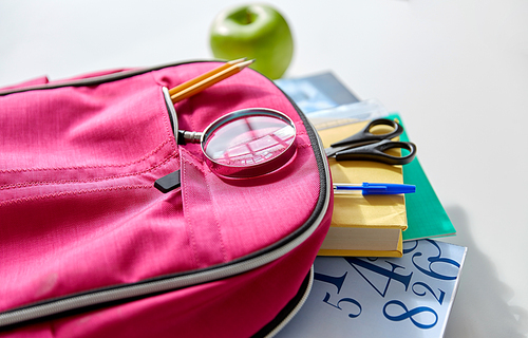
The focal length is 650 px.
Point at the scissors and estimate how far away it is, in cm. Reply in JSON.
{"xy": [373, 145], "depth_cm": 65.1}
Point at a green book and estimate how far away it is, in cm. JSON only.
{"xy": [422, 202], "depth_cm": 66.7}
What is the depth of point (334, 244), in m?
0.62
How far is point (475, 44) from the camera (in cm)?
90.9
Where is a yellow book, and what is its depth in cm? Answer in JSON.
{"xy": [363, 210], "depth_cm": 60.6}
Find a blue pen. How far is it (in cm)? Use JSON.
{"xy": [374, 188], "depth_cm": 61.2}
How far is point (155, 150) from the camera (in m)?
0.59
